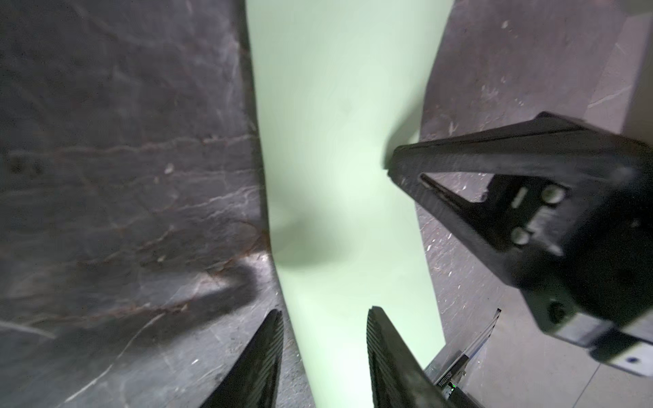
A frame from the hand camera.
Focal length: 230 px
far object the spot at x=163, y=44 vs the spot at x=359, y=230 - the spot at x=359, y=230
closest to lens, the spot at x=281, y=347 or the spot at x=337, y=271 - the spot at x=281, y=347
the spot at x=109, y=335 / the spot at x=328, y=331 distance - 9.9 cm
